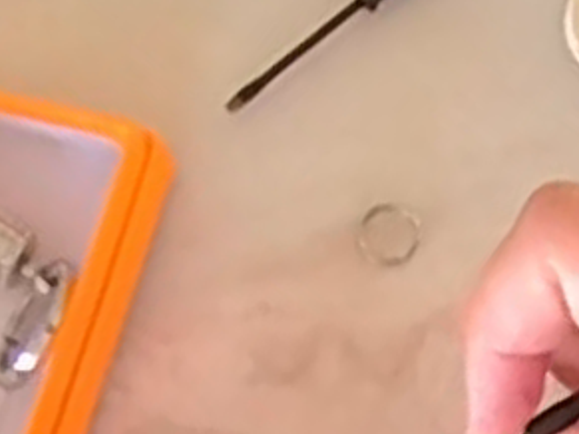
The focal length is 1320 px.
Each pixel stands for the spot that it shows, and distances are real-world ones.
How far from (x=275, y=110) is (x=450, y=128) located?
4.6cm

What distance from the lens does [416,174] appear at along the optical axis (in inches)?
13.07

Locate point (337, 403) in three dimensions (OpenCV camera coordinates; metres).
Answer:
(0.012, 0.045, 0.320)

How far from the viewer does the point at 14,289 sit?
0.33m

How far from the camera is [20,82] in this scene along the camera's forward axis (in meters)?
0.35

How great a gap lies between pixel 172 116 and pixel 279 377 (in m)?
0.07

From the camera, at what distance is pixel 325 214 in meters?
0.33

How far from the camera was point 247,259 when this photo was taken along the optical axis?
33.2 cm

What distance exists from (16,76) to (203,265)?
71 mm

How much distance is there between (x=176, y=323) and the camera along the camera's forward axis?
0.33 meters

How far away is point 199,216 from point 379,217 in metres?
0.05

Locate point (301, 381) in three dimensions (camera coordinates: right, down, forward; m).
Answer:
(0.003, 0.040, 0.322)

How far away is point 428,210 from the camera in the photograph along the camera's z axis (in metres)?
0.33

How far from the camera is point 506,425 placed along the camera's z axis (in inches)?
8.83

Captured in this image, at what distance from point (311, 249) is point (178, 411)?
0.05 metres

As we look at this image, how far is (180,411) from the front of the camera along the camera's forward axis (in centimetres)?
32.3

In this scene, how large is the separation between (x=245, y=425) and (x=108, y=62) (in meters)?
0.10

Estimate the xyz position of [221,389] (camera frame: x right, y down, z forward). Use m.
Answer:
(-0.016, 0.042, 0.324)
